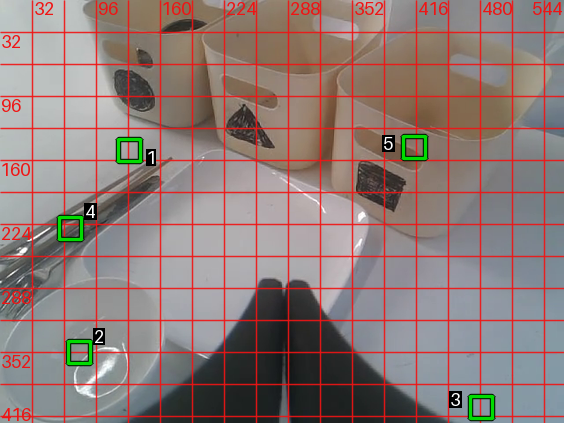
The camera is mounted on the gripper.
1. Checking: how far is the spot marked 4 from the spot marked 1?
~16.0 cm.
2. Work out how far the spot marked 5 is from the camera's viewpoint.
~37.7 cm.
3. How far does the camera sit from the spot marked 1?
~58.6 cm.
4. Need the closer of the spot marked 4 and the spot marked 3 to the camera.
The spot marked 3.
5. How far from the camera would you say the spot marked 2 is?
~33.9 cm.
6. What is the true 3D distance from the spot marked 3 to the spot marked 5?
~21.1 cm.
